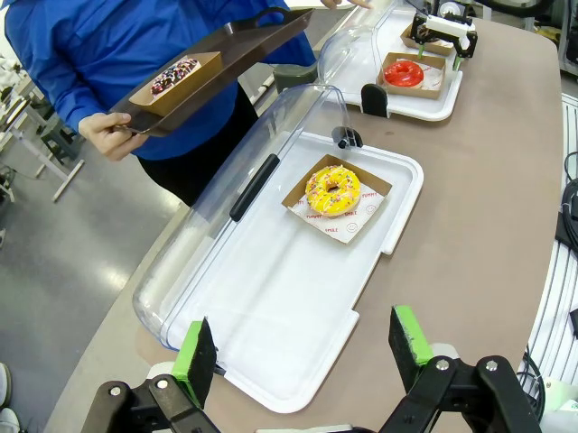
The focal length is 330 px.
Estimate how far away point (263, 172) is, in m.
0.38
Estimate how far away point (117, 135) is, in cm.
45.0
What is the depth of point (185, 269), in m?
0.35
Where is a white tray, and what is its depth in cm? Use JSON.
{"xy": [277, 286], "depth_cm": 51.2}
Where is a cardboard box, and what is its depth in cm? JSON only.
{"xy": [436, 62], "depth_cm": 64.9}
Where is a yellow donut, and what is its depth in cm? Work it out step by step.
Location: (331, 189)
Edge pixels: (305, 191), (359, 191)
Apparent size = 359 − 305 = 54 px
Actual size ≈ 9.2 cm
Distance from the camera = focal length × actual size / apparent size = 330 × 9.2 / 54 = 56.2 cm
